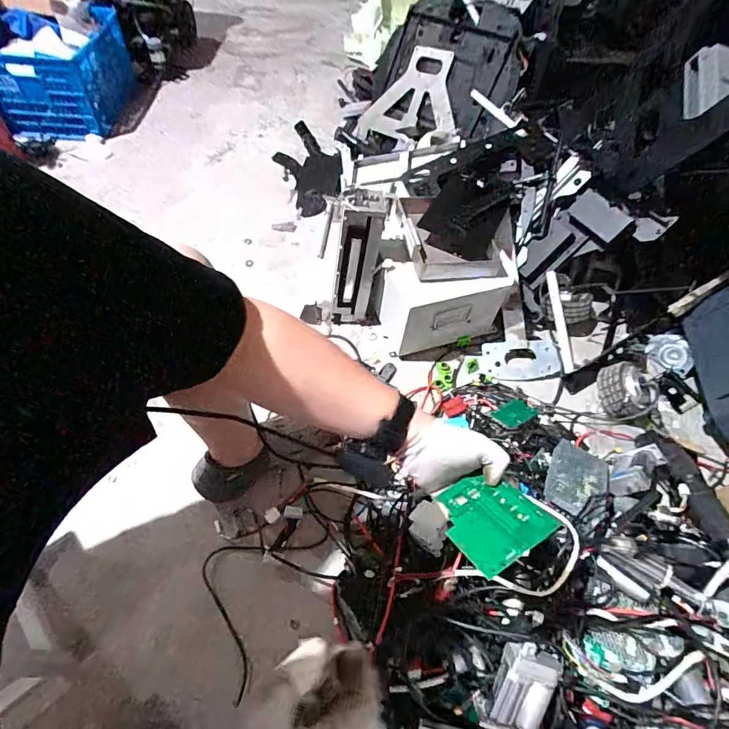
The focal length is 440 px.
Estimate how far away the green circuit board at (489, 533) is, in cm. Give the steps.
Endpoints: (461, 479), (519, 558)
Real size ≈ 10.2 cm
Size in pixels = sqrt((519 - 461)^2 + (558 - 479)^2) = 98 px
Depth = focal length * real size / size in pixels = 440 * 10.2 / 98 = 45.8 cm
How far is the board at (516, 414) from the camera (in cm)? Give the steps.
Endpoints: (490, 415), (537, 413)
Real size ≈ 10.7 cm
Size in pixels = sqrt((537 - 490)^2 + (415 - 413)^2) = 47 px
Depth = focal length * real size / size in pixels = 440 * 10.7 / 47 = 100.2 cm
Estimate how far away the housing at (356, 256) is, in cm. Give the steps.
Endpoints: (364, 189), (355, 323)
Real size ≈ 31.6 cm
Size in pixels = sqrt((364 - 355)^2 + (323 - 189)^2) = 134 px
Depth = focal length * real size / size in pixels = 440 * 31.6 / 134 = 103.8 cm
